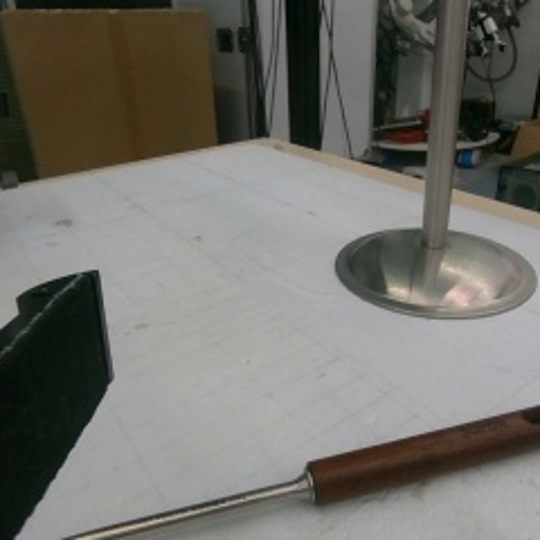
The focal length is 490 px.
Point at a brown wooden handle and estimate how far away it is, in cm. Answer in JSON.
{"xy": [385, 466], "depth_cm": 19.1}
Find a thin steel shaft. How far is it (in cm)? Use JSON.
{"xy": [293, 489], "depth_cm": 19.2}
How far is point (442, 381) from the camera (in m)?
0.258
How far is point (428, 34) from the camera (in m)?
2.749
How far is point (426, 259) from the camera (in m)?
0.362
